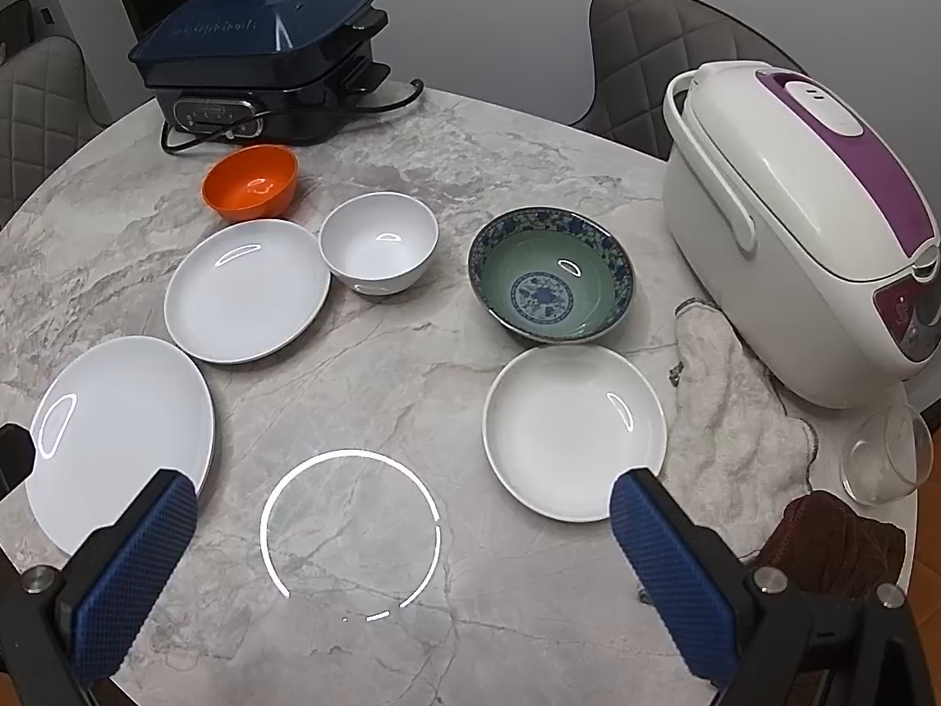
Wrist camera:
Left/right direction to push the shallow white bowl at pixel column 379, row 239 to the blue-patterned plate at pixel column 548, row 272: right.
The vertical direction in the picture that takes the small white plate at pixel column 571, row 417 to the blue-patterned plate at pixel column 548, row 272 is up.
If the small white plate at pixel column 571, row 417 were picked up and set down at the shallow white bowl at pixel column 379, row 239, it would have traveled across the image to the left.
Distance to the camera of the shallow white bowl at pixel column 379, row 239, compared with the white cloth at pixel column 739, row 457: farther.
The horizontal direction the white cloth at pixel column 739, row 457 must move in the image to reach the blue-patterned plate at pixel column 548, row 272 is left.
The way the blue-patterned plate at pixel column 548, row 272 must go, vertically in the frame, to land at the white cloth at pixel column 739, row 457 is down.
